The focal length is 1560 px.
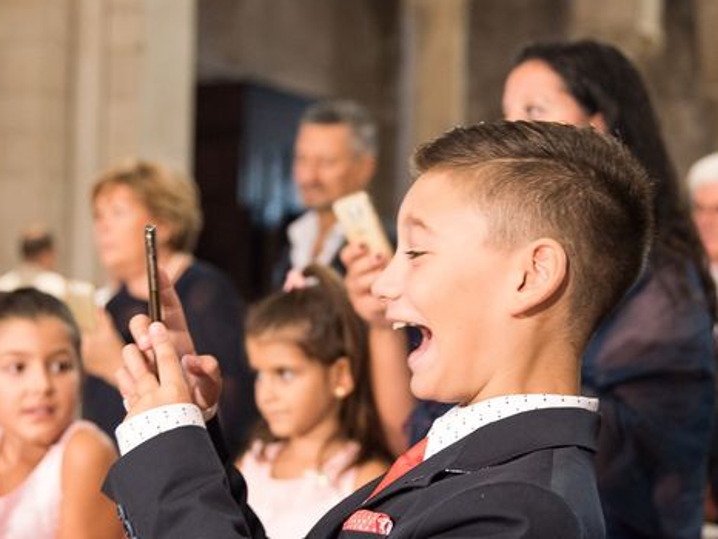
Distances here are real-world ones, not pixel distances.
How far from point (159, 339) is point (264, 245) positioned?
1278cm

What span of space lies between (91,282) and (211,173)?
6730 millimetres

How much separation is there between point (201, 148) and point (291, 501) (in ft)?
36.7

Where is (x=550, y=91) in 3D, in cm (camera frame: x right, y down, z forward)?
(33, -31, 269)

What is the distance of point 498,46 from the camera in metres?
18.9

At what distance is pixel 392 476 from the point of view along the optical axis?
1.73 m

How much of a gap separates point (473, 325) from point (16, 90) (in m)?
6.48

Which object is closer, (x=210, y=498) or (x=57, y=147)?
(x=210, y=498)

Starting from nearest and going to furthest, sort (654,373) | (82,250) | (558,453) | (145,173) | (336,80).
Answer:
(558,453) < (654,373) < (145,173) < (82,250) < (336,80)

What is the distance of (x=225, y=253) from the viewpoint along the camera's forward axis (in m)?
14.3

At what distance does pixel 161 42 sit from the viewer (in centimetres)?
768

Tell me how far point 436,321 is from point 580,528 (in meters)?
0.26

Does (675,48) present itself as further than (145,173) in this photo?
Yes

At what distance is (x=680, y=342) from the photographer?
2.62 meters

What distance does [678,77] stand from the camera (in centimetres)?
1922

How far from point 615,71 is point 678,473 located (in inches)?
27.7

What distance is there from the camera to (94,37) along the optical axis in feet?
25.3

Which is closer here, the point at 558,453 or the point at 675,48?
the point at 558,453

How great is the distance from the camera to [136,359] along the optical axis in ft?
5.46

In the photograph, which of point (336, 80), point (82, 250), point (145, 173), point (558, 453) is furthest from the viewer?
point (336, 80)

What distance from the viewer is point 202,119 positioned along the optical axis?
1434 centimetres

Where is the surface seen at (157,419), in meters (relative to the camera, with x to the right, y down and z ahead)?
(-0.21, 0.16, 1.63)

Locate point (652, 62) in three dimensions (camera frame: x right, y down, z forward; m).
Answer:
(3.56, -2.51, 18.92)
